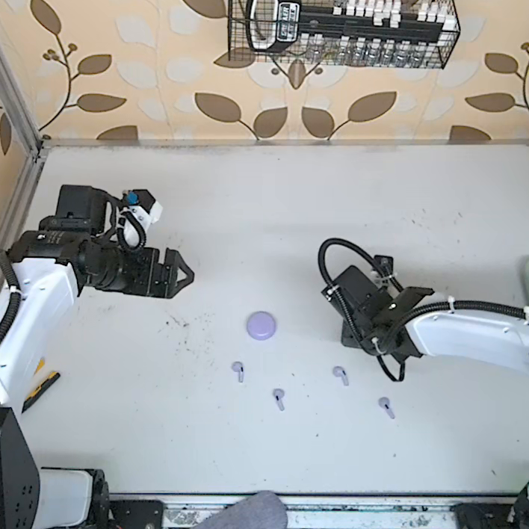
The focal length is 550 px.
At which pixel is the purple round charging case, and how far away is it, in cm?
(261, 325), 94.1 cm
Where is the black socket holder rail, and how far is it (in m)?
(279, 19), 0.849 m
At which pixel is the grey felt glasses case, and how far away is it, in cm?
(252, 522), 72.8 cm
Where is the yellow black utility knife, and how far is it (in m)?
(55, 375), 0.892 m
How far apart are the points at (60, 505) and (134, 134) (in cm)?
81.7
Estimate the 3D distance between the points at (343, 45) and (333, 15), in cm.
5.8
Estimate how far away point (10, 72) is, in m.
1.12
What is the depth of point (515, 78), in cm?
112.8
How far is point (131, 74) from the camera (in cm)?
112.9
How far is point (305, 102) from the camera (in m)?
1.18
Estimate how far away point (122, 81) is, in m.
1.14
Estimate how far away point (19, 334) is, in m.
0.49
